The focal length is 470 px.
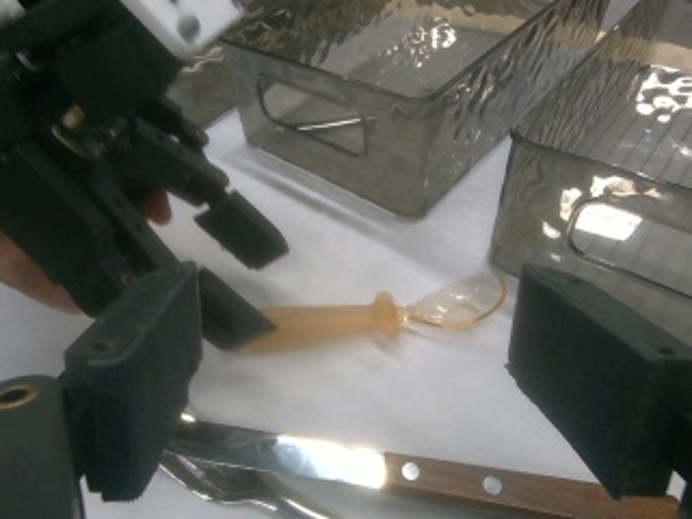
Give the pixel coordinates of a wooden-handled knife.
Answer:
(418,474)

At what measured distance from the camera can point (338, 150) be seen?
272 mm

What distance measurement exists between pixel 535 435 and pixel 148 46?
191mm

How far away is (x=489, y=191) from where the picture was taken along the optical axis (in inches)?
11.38

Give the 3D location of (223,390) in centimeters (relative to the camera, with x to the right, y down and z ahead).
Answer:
(-5.5, 5.9, 20.7)

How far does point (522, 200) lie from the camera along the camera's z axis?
0.208 meters

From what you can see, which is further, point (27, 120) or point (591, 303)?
point (27, 120)

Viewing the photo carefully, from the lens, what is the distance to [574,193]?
19.0 cm

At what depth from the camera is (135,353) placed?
0.212ft

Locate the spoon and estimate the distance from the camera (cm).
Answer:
[342, 318], 21.6 cm

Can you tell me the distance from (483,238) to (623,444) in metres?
0.196

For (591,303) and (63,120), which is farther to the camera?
(63,120)

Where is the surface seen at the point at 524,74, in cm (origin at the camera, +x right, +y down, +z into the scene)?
(10.9, -11.4, 29.6)

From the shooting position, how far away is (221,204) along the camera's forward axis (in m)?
0.209

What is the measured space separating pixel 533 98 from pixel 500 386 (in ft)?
0.708

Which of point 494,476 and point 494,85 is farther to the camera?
point 494,85

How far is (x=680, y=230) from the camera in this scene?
0.175 meters

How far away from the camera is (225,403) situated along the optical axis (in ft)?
0.664
